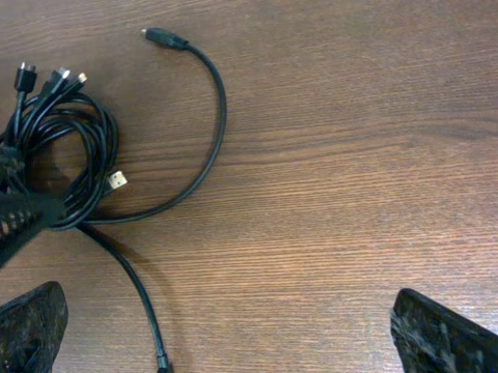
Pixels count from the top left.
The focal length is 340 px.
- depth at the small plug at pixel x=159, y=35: 32 cm
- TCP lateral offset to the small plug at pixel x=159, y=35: 7 cm to the left
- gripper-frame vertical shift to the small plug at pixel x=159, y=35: 7 cm up
